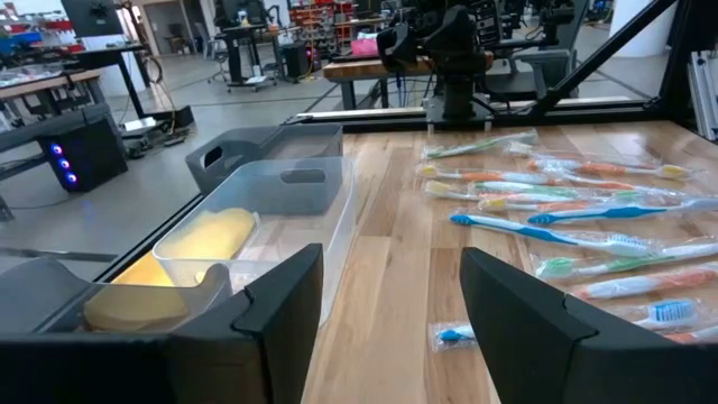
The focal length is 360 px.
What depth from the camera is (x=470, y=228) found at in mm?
407

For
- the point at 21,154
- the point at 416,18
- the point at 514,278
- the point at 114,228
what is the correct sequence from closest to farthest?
the point at 514,278
the point at 416,18
the point at 114,228
the point at 21,154

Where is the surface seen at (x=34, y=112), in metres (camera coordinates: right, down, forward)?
(-2.799, -0.793, 3.072)

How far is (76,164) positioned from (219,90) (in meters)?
2.547

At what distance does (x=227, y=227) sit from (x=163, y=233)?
0.085 m

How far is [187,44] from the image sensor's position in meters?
4.838

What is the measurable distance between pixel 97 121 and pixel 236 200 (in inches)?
133.22

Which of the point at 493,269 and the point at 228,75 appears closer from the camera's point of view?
the point at 493,269

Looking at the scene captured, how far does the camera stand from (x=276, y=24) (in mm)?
4435

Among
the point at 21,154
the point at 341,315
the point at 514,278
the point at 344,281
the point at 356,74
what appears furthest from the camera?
the point at 21,154

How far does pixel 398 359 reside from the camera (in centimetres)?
26.8

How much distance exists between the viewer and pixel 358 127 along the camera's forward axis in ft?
2.523

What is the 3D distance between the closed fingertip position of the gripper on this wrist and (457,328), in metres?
0.200

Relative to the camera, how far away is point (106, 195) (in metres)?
2.879

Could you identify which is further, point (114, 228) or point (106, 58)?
point (106, 58)

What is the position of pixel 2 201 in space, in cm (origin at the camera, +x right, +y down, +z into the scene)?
(-275.8, -3.2, 276.6)

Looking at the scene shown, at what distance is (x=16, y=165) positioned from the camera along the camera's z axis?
9.705 feet

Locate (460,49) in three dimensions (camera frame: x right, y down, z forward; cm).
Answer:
(13.6, -21.5, 50.1)

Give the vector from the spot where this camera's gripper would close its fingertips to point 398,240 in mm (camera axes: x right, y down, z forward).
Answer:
(31, 20, 295)

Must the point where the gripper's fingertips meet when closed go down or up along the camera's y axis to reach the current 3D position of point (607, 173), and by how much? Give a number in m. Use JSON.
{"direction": "up", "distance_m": 0.063}

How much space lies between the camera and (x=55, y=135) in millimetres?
2754

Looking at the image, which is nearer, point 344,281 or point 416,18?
point 344,281

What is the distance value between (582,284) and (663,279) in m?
0.062

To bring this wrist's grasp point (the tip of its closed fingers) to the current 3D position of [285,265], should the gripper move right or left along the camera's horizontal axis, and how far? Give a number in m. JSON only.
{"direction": "left", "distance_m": 0.029}

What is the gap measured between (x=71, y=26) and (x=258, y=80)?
1969mm

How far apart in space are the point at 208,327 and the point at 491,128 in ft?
2.340

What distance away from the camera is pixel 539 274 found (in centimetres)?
32.4
